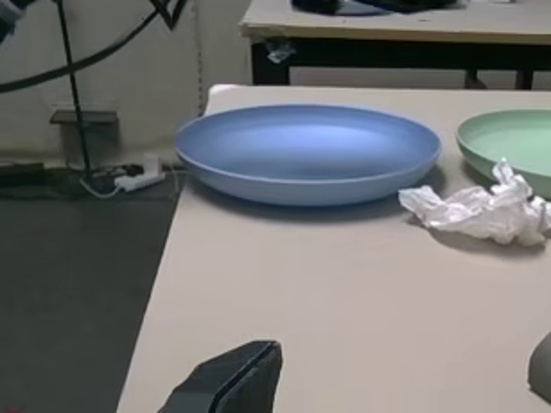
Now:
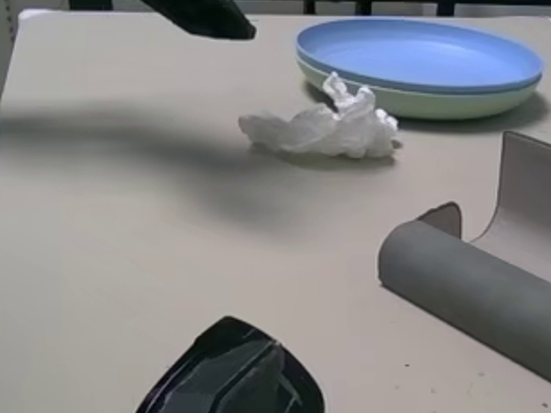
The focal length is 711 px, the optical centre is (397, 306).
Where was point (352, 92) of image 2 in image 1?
[509, 179]
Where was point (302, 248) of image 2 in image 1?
[452, 343]
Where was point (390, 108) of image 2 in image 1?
[547, 194]
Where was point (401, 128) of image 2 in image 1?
out of view
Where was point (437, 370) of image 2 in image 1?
out of view
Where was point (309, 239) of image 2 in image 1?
[459, 333]
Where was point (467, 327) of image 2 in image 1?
out of view
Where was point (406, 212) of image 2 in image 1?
out of view
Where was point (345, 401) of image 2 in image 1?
out of view
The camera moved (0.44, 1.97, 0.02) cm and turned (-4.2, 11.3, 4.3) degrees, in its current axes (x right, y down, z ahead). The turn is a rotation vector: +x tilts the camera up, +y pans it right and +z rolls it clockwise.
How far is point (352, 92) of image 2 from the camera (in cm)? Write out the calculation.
Match in image 1: (509, 179)
Lens distortion: small
Corrected for the turn = (509, 179) rotated by (4.2, -11.3, -4.3) degrees = (357, 123)
Parallax in y = 123 - 92 = 31 px
Pixels from centre = 123 - 306 = -183 px
Depth = (focal length * move down - pixels from centre * move ahead) / parallax = (711 * 1.97 - (-183) * 0.02) / 31 = (1400.67 - (-3.66)) / 31 = 1404.33 / 31 = 45.3 cm
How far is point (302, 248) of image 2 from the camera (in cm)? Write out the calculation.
Match in image 1: (452, 343)
Lens distortion: small
Corrected for the turn = (452, 343) rotated by (4.2, -11.3, -4.3) degrees = (312, 292)
Parallax in y = 292 - 248 = 44 px
Pixels from centre = 292 - 306 = -14 px
Depth = (focal length * move down - pixels from centre * move ahead) / parallax = (711 * 1.97 - (-14) * 0.02) / 44 = (1400.67 - (-0.28)) / 44 = 1400.95 / 44 = 31.8 cm
